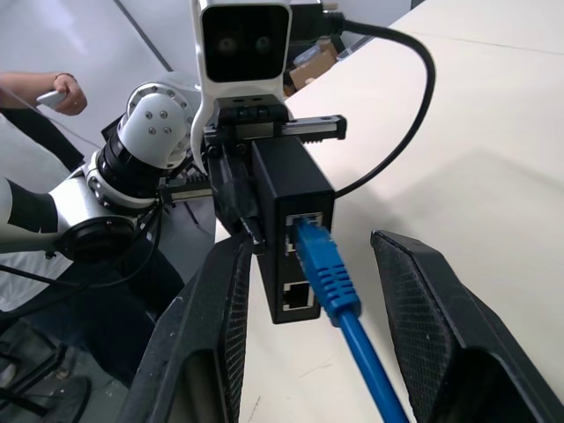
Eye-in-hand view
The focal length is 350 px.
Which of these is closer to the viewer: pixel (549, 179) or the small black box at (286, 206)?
small black box at (286, 206)
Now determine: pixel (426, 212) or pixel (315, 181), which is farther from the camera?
pixel (426, 212)
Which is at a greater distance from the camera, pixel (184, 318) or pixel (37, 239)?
pixel (37, 239)
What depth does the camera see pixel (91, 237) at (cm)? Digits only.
28.7
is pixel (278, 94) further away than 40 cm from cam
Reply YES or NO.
NO.
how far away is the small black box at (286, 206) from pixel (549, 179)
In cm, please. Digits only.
20.6
